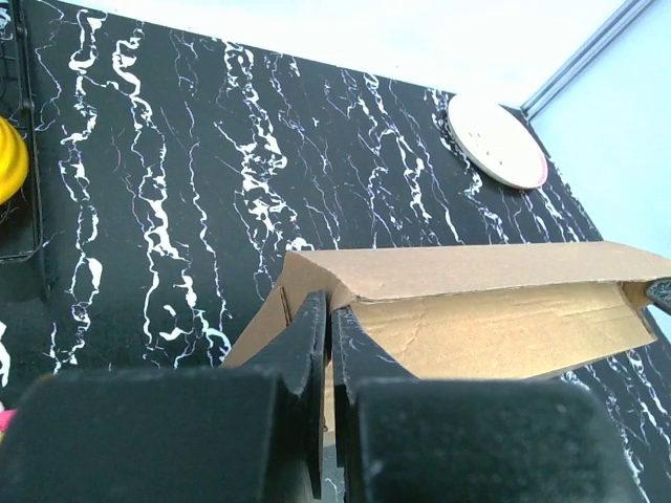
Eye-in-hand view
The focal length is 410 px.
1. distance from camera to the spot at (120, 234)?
Approx. 33.9 cm.
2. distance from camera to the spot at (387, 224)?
Approx. 48.4 cm.
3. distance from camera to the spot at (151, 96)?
Approx. 42.9 cm.
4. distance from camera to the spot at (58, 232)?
Approx. 31.9 cm.
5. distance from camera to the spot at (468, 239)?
Approx. 53.5 cm.
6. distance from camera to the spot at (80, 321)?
Approx. 29.4 cm.
